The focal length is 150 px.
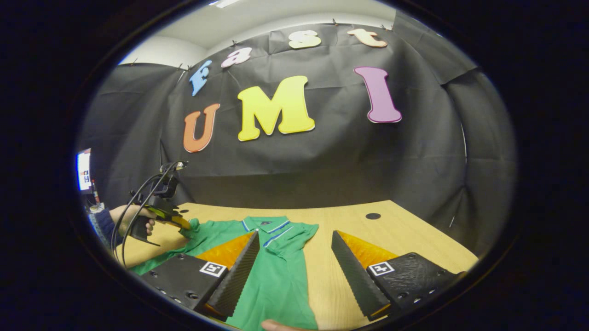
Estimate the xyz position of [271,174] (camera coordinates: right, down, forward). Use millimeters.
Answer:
(-96, 24, 583)

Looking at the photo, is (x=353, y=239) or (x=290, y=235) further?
(x=290, y=235)

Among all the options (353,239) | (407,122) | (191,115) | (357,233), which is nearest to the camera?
(353,239)

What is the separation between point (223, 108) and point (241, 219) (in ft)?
2.05

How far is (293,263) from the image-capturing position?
0.26m

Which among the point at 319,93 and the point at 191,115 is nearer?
the point at 319,93

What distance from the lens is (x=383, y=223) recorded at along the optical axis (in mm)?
375

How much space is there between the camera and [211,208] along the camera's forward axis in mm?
621

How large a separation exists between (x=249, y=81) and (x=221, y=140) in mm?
385

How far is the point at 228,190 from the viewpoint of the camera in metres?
0.63

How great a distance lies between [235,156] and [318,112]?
15.99 inches

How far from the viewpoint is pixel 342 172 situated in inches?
21.07

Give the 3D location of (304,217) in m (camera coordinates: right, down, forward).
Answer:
(0.035, 0.198, 0.512)

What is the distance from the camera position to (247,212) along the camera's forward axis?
0.59 metres

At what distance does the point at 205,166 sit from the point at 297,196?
487 mm

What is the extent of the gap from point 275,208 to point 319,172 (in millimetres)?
259

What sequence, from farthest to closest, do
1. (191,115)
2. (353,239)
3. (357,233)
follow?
(191,115) → (357,233) → (353,239)

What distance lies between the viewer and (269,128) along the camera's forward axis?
0.58m

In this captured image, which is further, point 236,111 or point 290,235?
point 236,111

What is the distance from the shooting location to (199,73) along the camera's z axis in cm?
75.2

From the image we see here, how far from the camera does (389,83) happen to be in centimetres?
42.6

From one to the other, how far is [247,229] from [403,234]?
1.522 feet

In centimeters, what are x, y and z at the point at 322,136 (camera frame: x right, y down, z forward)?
(10.1, -13.6, 52.5)
